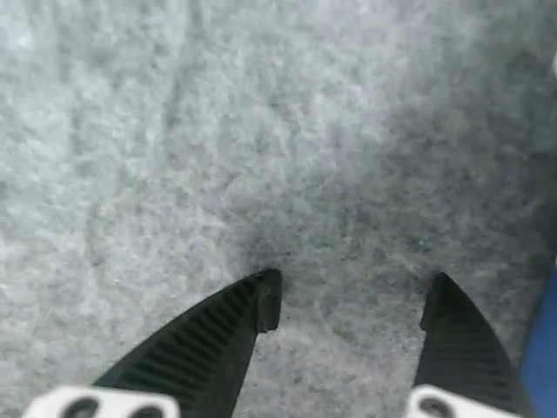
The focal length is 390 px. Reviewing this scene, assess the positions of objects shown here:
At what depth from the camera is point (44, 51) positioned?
0.289 ft

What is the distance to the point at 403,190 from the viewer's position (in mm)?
103

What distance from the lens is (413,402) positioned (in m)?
0.072

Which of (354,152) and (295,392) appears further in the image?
(295,392)

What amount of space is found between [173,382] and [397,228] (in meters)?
0.067

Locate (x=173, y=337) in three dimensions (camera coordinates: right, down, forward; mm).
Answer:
(-26, 30, 91)

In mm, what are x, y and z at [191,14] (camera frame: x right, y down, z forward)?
(-21, -43, 87)

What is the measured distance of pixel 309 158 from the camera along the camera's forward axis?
99 millimetres

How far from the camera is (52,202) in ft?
0.331

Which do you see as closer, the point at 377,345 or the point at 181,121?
the point at 181,121

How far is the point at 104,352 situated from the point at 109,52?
8.5cm

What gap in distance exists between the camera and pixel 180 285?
0.111 meters

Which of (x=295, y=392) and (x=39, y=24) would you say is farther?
(x=295, y=392)

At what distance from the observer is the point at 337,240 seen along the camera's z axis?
10.8 centimetres

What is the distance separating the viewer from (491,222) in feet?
0.350

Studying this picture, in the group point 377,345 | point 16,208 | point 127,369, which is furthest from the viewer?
point 377,345

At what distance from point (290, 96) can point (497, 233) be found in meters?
0.068

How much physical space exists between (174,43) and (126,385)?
0.073 metres

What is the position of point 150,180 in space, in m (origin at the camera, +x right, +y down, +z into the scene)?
(-0.035, -0.007, 0.100)

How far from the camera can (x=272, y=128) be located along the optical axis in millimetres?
96

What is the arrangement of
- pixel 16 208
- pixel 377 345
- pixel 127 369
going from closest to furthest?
pixel 127 369 < pixel 16 208 < pixel 377 345

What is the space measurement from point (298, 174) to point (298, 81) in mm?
23

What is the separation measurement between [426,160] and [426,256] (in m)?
0.028
